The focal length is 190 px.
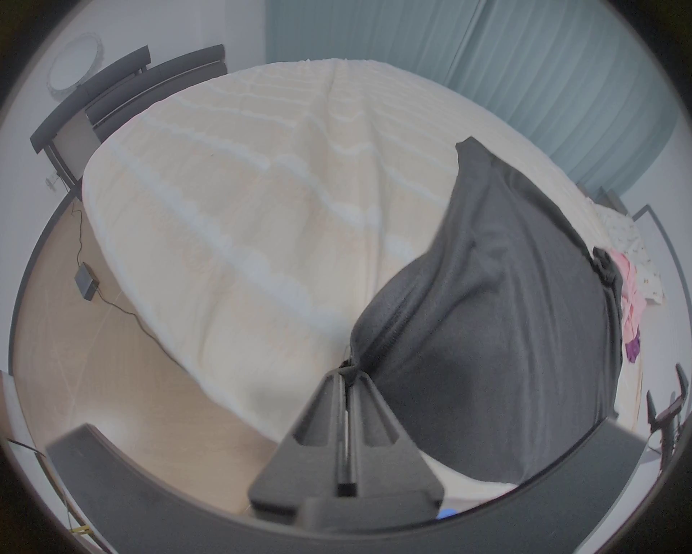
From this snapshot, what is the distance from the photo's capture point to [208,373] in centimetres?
8.4

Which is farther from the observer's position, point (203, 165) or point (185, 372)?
point (203, 165)

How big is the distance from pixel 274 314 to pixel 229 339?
0.03 m

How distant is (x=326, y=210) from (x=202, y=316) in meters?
0.10

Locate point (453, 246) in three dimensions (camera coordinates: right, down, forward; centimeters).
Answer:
(8.1, -2.3, 12.6)

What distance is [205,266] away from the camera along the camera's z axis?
0.324 feet

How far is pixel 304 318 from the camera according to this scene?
95 mm

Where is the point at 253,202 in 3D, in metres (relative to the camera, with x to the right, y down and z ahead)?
(-0.064, -0.052, 0.118)

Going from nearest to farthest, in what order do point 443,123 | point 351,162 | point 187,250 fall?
point 187,250
point 351,162
point 443,123

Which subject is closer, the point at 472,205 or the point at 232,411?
the point at 232,411

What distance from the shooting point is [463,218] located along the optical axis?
5.54 inches

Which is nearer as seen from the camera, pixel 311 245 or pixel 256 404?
pixel 256 404

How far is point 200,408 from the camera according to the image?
0.271 feet

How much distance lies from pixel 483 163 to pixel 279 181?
259 mm

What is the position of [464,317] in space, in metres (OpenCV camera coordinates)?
(0.082, 0.028, 0.114)

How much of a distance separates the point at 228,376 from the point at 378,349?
84 mm

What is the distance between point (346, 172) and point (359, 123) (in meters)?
0.11

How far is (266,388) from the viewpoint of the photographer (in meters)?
0.08

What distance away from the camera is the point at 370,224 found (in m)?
0.13

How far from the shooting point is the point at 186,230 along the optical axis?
0.11 metres

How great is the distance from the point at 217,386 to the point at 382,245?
0.13 m

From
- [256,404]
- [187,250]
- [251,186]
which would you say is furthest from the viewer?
[251,186]

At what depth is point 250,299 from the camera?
9.5 centimetres
